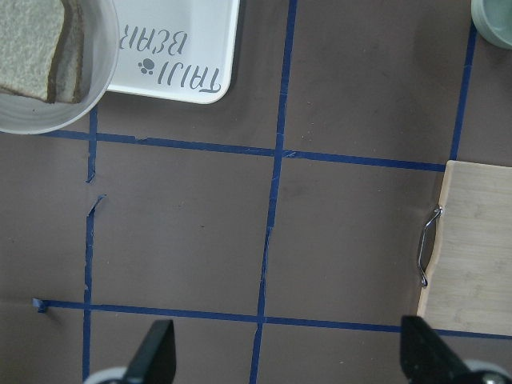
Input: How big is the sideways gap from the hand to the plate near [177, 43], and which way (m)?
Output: Roughly 0.115 metres left for the plate near [177, 43].
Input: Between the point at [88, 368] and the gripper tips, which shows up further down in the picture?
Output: In the picture, the point at [88, 368] appears further down.
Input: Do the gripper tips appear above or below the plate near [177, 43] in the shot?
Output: In the shot, the gripper tips are below the plate near [177, 43].
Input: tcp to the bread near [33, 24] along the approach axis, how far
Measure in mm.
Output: It's 179 millimetres.
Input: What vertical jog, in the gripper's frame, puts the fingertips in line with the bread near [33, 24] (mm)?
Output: Move the gripper 189 millimetres up.
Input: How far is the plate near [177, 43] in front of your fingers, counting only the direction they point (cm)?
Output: 32.9 centimetres or so.
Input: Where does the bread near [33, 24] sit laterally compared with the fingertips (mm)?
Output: Just about 208 millimetres left.
